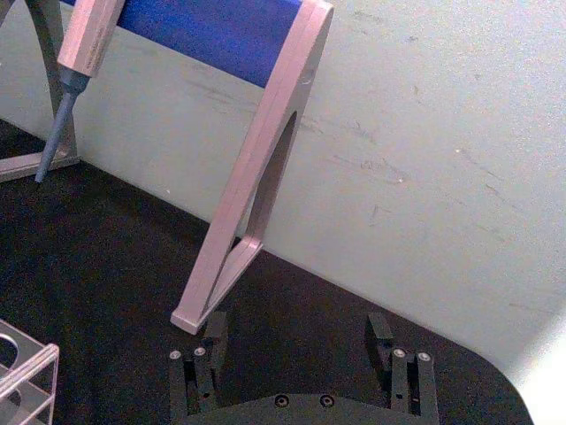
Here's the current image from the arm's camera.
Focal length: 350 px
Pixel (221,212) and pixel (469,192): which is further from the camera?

Pixel (469,192) is further away.

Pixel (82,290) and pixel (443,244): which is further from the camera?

Pixel (443,244) is further away.

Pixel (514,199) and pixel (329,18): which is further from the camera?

Pixel (514,199) is further away.

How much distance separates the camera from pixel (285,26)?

About 25.1 centimeters.

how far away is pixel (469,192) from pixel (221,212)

I'd say 26.5 centimeters.

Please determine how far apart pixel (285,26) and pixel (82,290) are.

My estimate is 26.9 centimeters.

